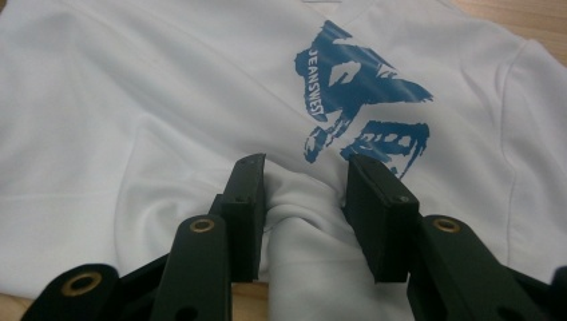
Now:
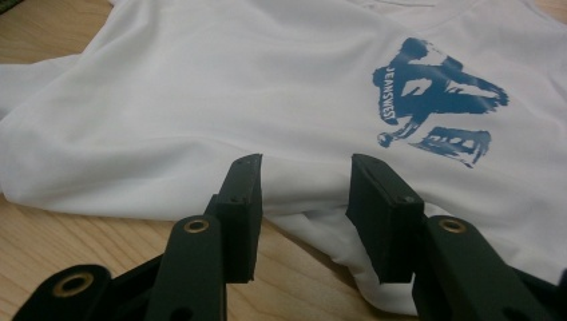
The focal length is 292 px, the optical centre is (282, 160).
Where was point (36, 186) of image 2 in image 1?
out of view
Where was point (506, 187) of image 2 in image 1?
hidden
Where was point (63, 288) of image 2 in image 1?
on the gripper
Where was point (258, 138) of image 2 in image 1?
[118, 167]
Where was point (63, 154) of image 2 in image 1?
out of view
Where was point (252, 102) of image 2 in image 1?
[116, 122]
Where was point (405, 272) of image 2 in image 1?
on the gripper
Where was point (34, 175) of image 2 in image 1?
out of view
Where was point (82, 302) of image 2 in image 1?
on the gripper
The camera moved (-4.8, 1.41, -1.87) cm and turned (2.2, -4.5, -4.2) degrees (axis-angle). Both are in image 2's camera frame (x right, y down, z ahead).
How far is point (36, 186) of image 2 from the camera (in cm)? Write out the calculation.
In image 1: out of view, so can't triangulate
Depth ≈ 12.0 cm
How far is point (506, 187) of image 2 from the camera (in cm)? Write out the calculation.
In image 1: hidden, so can't triangulate
Depth ≈ 9.8 cm
